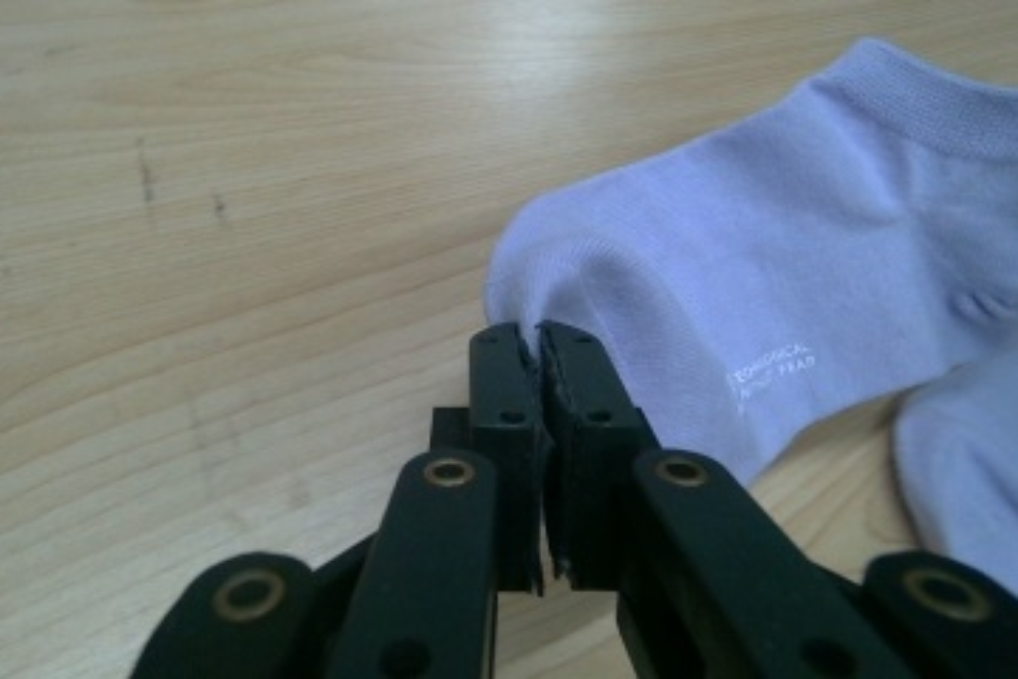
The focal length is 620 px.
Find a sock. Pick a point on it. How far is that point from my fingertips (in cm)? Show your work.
Where the fingertips would meet: pixel (519, 380), depth: about 11.4 cm
Sock: pixel (812, 258), depth: about 16.3 cm
Ahead = object depth - fingertip depth = 16.3 - 11.4 = 4.9 cm
Right of the fingertips: about 8.3 cm
Down from the fingertips: about -2.9 cm
Straight-line distance = sqrt(ahead^2 + right^2 + down^2) = sqrt(4.9^2 + 8.3^2 + (-2.9)^2) = 10.1 cm
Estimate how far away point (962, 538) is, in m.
0.17
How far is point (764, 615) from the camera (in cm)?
5.1
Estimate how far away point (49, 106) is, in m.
0.21
